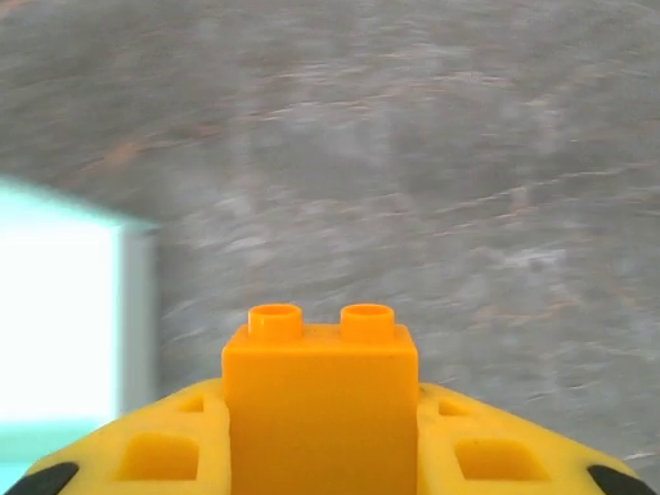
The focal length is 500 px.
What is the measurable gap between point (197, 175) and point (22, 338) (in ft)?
0.38

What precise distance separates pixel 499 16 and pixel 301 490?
23.9cm

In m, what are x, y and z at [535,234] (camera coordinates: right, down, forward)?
(0.094, -0.006, 0.229)

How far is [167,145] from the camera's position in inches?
9.86

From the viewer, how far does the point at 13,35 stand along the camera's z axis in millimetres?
265

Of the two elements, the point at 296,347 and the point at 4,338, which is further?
the point at 4,338

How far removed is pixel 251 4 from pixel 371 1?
2.45 inches

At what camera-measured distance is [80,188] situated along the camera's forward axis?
9.92 inches

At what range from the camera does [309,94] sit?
0.809ft

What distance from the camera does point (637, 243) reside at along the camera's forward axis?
225 mm

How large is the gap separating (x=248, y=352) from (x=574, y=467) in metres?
0.05

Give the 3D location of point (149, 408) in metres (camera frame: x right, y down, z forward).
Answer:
(-0.028, 0.025, 0.080)

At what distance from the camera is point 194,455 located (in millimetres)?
75

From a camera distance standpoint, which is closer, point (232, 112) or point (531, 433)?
point (531, 433)

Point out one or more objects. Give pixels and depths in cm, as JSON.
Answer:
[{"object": "small orange brick", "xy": [319, 417], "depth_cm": 8.0}, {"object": "box", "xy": [17, 314], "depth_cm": 24.6}]

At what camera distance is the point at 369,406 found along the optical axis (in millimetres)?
80

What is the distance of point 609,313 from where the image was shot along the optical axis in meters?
0.22
